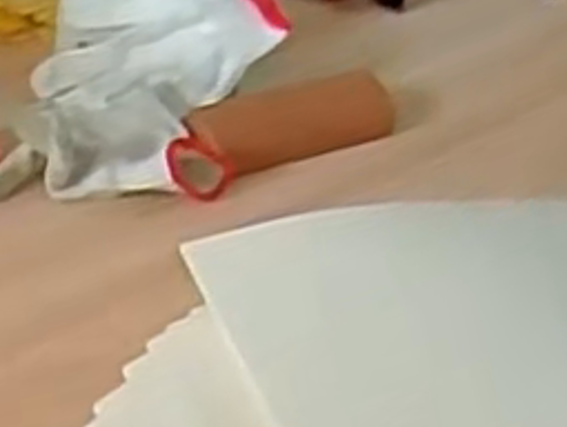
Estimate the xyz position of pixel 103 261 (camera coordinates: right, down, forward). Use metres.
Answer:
(-0.118, 0.031, 0.910)

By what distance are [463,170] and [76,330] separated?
0.30 metres

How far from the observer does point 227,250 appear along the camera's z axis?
2.450 feet

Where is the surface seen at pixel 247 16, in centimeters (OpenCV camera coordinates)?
(-2.6, -14.1, 99.3)

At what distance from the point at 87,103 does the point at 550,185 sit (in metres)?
0.33

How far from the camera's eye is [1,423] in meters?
0.79

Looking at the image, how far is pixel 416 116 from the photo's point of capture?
3.473 ft

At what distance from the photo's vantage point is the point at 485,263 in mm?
738

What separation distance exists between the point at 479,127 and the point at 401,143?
0.207 feet

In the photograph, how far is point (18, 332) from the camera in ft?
2.81

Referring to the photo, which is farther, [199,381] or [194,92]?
[194,92]

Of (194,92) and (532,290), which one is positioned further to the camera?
(194,92)

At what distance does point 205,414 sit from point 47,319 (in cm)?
23.3

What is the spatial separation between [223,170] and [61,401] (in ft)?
0.69

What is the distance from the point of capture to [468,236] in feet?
2.42

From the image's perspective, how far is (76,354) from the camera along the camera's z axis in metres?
0.85

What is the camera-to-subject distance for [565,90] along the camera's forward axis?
3.664ft

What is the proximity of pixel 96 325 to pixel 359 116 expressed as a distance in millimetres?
266

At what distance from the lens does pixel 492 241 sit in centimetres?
73.7

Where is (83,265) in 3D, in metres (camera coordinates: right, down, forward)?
(-0.130, 0.034, 0.903)
